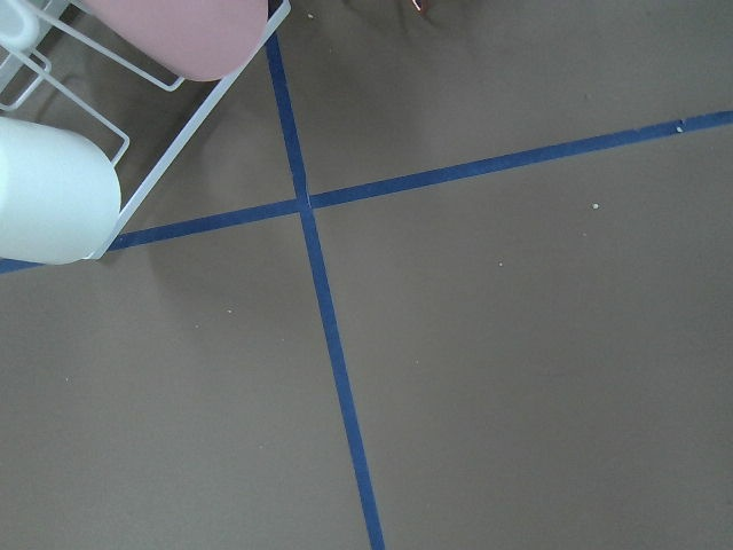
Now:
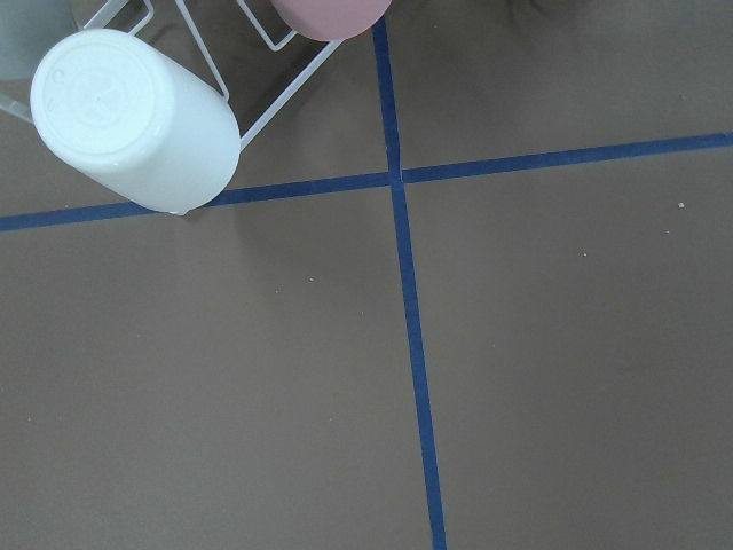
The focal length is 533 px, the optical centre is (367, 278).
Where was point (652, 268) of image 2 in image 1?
[571, 273]
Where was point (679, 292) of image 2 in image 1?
[601, 295]
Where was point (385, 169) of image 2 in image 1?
[293, 196]
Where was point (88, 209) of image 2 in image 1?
[9, 260]
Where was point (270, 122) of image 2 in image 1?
[176, 159]
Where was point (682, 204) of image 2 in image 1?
[596, 205]
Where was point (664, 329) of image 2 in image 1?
[589, 333]
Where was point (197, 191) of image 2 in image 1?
[75, 245]
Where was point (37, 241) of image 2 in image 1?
out of view
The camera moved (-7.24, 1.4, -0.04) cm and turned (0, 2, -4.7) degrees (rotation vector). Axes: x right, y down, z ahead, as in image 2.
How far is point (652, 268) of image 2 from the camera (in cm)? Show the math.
Match in image 1: (571, 273)
Lens distortion: small
Corrected for the turn = (571, 273) rotated by (0, -2, 4.7) degrees = (550, 289)
Disparity in x = 550 - 652 = -102 px
Pixels from centre = 550 - 367 = 183 px
Depth = (focal length · move right - pixels from centre · move ahead) / disparity = (533 · (-7.24) - 183 · (-0.04)) / (-102) = (-3858.92 - (-7.32)) / (-102) = -3851.6 / (-102) = 37.8 cm
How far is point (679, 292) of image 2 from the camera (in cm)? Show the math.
Match in image 1: (601, 295)
Lens distortion: small
Corrected for the turn = (601, 295) rotated by (0, -2, 4.7) degrees = (577, 313)
Disparity in x = 577 - 679 = -102 px
Pixels from centre = 577 - 367 = 210 px
Depth = (focal length · move right - pixels from centre · move ahead) / disparity = (533 · (-7.24) - 210 · (-0.04)) / (-102) = (-3858.92 - (-8.4)) / (-102) = -3850.52 / (-102) = 37.8 cm
